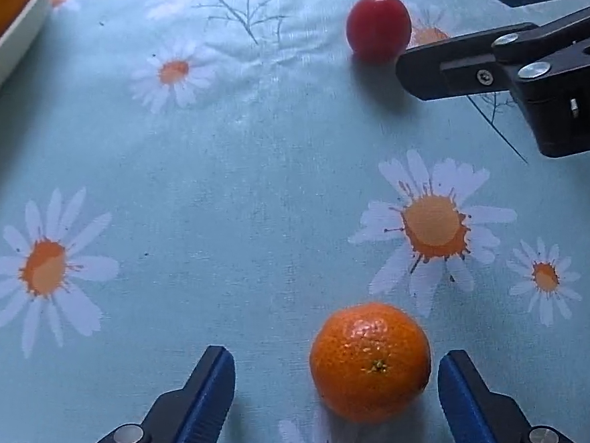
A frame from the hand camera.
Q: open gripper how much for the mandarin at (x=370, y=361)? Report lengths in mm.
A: 34 mm
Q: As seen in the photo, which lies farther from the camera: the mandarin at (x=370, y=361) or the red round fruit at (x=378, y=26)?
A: The red round fruit, it's more distant.
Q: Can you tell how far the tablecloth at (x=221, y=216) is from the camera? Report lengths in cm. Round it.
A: 15 cm from the camera.
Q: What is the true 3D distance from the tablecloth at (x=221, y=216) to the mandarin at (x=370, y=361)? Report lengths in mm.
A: I get 77 mm.
